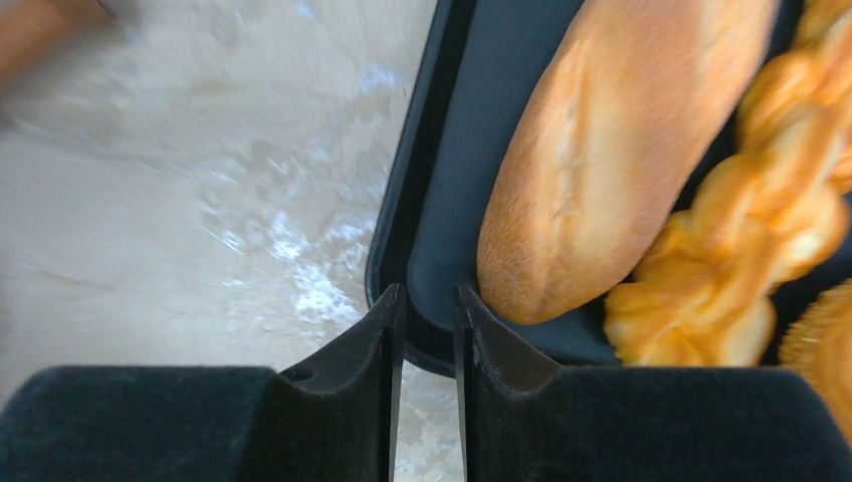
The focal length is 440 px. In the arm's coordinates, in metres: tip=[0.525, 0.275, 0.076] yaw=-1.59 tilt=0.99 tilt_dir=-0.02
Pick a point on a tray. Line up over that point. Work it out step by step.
Tray: pixel (400, 236)
Spot straight below the gripper: (431, 292)
Offset right in the image ≈ -0.013 m
Offset up in the image ≈ 0.025 m
Image right, in the arm's axes = (cos(yaw), sin(yaw)) = (cos(-1.59), sin(-1.59)) = (-0.019, -1.000)
Image up, in the arm's axes = (-sin(yaw), cos(yaw)) = (1.000, -0.019)
Move = offset right × image right + offset up × image up = -0.013 × (-0.019, -1.000) + 0.025 × (1.000, -0.019) = (0.025, 0.013) m
Target = tip + move = (0.525, 0.275) + (0.025, 0.013) = (0.550, 0.288) m
Distance to move = √(0.025² + 0.013²) = 0.028 m
Already lined up (within 0.02 m)? 0.028 ≥ 0.02, so no
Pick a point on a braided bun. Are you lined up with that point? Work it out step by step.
Braided bun: pixel (743, 241)
Spot straight below the gripper: (431, 292)
Offset right in the image ≈ 0.120 m
Offset up in the image ≈ 0.019 m
Image right, in the arm's axes = (cos(yaw), sin(yaw)) = (cos(-1.59), sin(-1.59)) = (-0.019, -1.000)
Image up, in the arm's axes = (-sin(yaw), cos(yaw)) = (1.000, -0.019)
Move = offset right × image right + offset up × image up = 0.120 × (-0.019, -1.000) + 0.019 × (1.000, -0.019) = (0.017, -0.120) m
Target = tip + move = (0.525, 0.275) + (0.017, -0.120) = (0.542, 0.155) m
Distance to move = √(0.017² + (-0.120)²) = 0.121 m
Lined up (within 0.02 m)? 0.121 ≥ 0.02, so no
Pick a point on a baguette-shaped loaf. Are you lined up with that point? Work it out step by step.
Baguette-shaped loaf: pixel (603, 162)
Spot straight below the gripper: (431, 292)
Offset right in the image ≈ 0.062 m
Offset up in the image ≈ 0.046 m
Image right, in the arm's axes = (cos(yaw), sin(yaw)) = (cos(-1.59), sin(-1.59)) = (-0.019, -1.000)
Image up, in the arm's axes = (-sin(yaw), cos(yaw)) = (1.000, -0.019)
Move = offset right × image right + offset up × image up = 0.062 × (-0.019, -1.000) + 0.046 × (1.000, -0.019) = (0.045, -0.063) m
Target = tip + move = (0.525, 0.275) + (0.045, -0.063) = (0.570, 0.212) m
Distance to move = √(0.045² + (-0.063)²) = 0.077 m
Lined up (within 0.02 m)? 0.077 ≥ 0.02, so no
